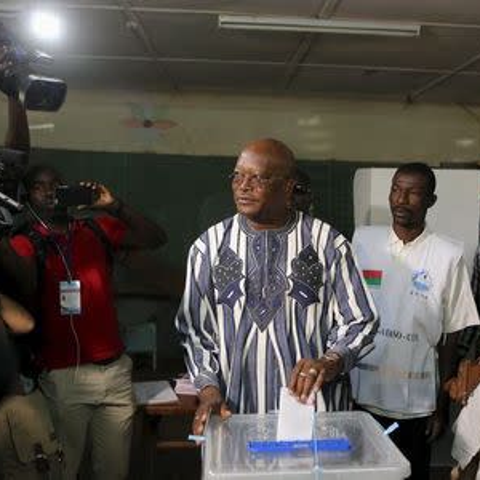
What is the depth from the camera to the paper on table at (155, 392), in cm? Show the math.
Edge pixels: (134, 395), (175, 392)
True size across the view ≈ 17.8 cm
Size in pixels = √((175 − 134)² + (395 − 392)²) = 41 px
Focal length ≈ 600 px
Distance from the camera = focal length × true size ÷ size in pixels = 600 × 17.8 ÷ 41 = 260.5 cm
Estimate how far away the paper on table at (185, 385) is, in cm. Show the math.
Edge pixels: (173, 389), (196, 389)
True size across the view ≈ 9.9 cm
Size in pixels = 196 − 173 = 23 px
Distance from the camera = focal length × true size ÷ size in pixels = 600 × 9.9 ÷ 23 = 258.3 cm
